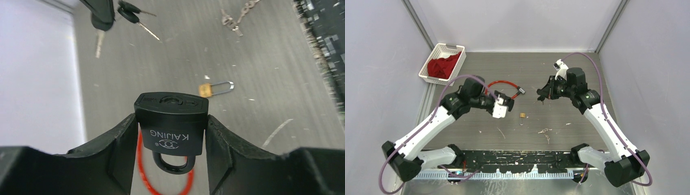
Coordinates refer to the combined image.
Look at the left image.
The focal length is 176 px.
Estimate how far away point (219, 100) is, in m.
0.376
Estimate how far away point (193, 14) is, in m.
0.423
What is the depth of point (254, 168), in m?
0.054
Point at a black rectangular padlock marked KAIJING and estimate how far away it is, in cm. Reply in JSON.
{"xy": [170, 121], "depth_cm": 12.7}
